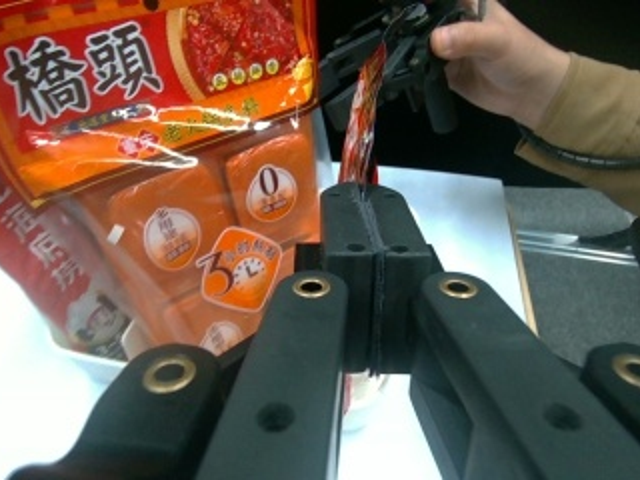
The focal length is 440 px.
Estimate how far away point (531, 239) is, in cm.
136.6
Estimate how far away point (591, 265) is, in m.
1.28
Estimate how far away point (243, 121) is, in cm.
25.2
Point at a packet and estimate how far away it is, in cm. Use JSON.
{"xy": [141, 101], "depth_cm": 22.2}
